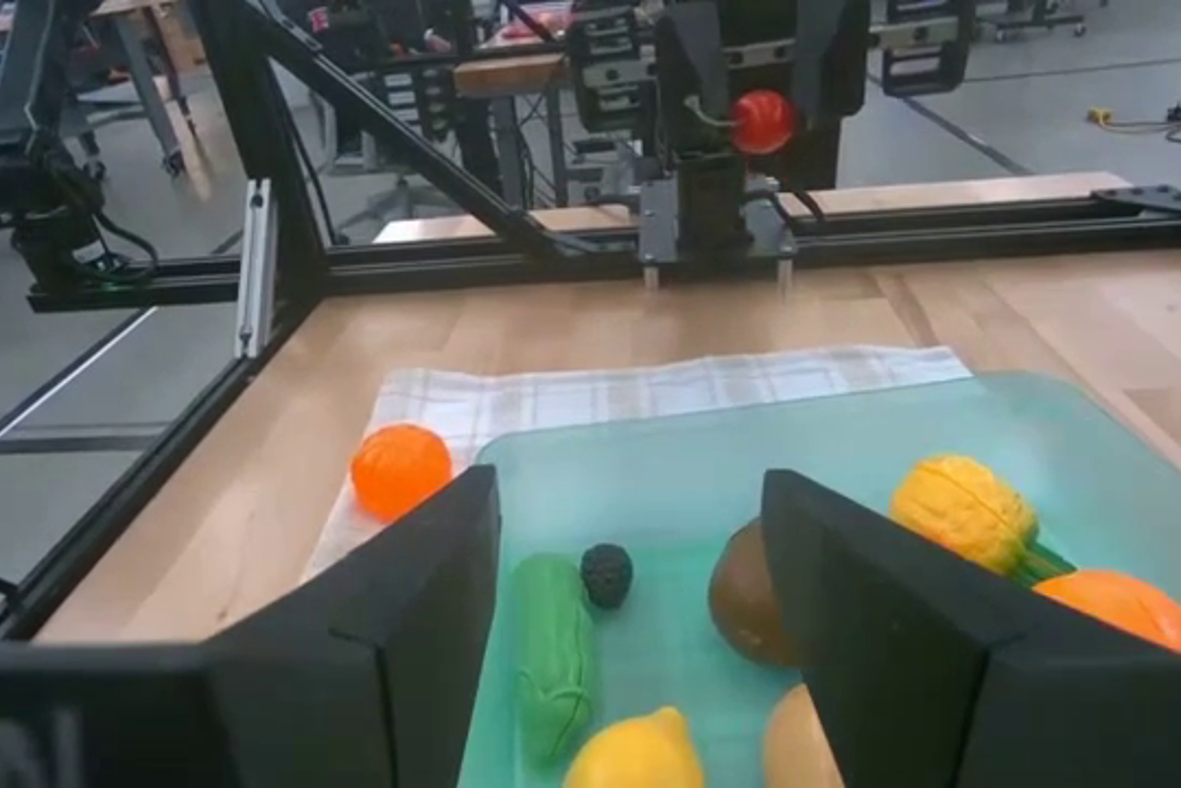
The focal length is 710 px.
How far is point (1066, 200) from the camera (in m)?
0.594
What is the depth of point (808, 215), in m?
0.615
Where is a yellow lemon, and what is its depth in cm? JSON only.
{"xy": [639, 754], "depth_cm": 21.0}
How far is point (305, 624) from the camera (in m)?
0.061
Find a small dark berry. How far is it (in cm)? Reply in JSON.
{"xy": [604, 568], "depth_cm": 30.3}
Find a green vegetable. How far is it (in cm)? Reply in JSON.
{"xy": [556, 664], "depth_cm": 25.7}
